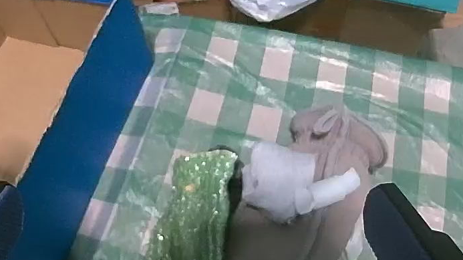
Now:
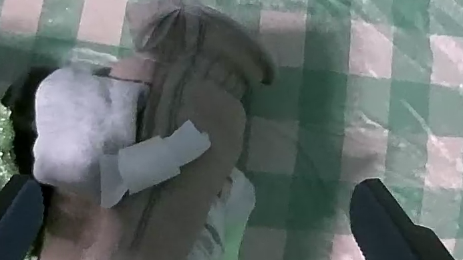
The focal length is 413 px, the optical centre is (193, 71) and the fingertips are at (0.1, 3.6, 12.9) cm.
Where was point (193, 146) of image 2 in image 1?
[353, 183]
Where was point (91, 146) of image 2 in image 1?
[291, 182]
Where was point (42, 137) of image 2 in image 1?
[256, 176]
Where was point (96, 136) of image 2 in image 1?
[294, 176]
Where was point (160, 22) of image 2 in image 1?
[327, 119]
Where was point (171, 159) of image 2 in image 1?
[341, 189]
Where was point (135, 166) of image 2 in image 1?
[320, 192]
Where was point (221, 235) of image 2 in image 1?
out of view
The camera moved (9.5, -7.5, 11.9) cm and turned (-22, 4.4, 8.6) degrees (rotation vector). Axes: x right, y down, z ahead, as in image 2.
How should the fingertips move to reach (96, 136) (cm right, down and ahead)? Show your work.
Match in image 1: (294, 176)
Lens distortion: small
Corrected for the turn = (294, 176) rotated by (22, -4.4, -8.6) degrees = (262, 2)
Shift in x = 262 − 96 = 166 px
Pixels from centre = 262 − 193 = 69 px
Depth = (focal length × move right − pixels from centre × move ahead) / shift = (413 × 9.5 − 69 × 11.9) / 166 = (3923.5 − 821.1) / 166 = 3102.4 / 166 = 18.7 cm
Right of the camera = (x − centre x) × depth / focal length = (96 − 193) × 18.7 / 413 = -4.4 cm
Down from the camera = (y − centre y) × depth / focal length = (136 − 71) × 18.7 / 413 = 2.9 cm
Offset = (right, down, depth) − fingertips = (-4.4, 2.9, 18.7) − (0.1, 3.6, 12.9) = (-4.5, -0.7, 5.8) cm
If I closed now, would that point be between the fingertips? no
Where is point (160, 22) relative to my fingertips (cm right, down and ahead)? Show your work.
Match in image 1: (327, 119)
Lens distortion: small
Corrected for the turn = (327, 119) rotated by (22, -4.4, -8.6) degrees = (291, -60)
Shift in x = 291 − 160 = 131 px
Pixels from centre = 291 − 193 = 98 px
Depth = (focal length × move right − pixels from centre × move ahead) / shift = (413 × 9.5 − 98 × 11.9) / 131 = (3923.5 − 1166.2) / 131 = 2757.3 / 131 = 21.0 cm
Right of the camera = (x − centre x) × depth / focal length = (160 − 193) × 21.0 / 413 = -1.7 cm
Down from the camera = (y − centre y) × depth / focal length = (22 − 71) × 21.0 / 413 = -2.5 cm
Offset = (right, down, depth) − fingertips = (-1.7, -2.5, 21.0) − (0.1, 3.6, 12.9) = (-1.8, -6.1, 8.1) cm
If I closed now, would that point be between the fingertips? no
